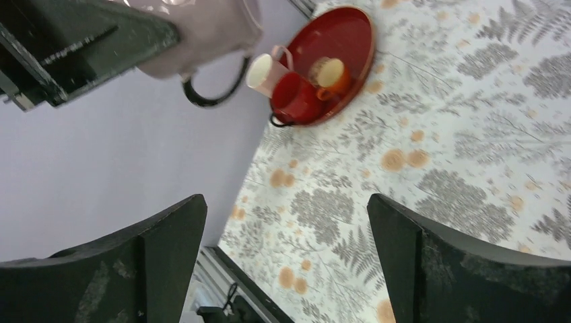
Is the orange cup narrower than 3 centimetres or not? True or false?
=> False
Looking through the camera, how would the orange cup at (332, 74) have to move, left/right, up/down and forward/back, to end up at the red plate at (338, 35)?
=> Right: 3.1 centimetres, then up: 12.6 centimetres, then forward: 10.9 centimetres
